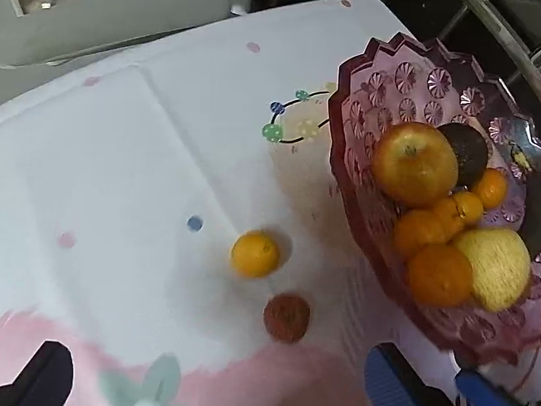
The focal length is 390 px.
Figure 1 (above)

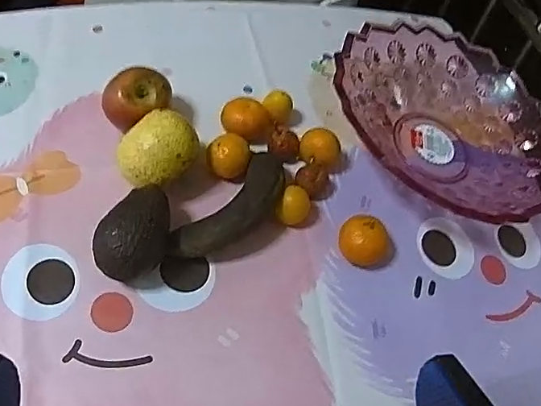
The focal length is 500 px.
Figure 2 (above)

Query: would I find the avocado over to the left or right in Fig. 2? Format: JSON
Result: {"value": "left"}
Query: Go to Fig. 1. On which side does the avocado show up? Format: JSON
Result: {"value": "right"}
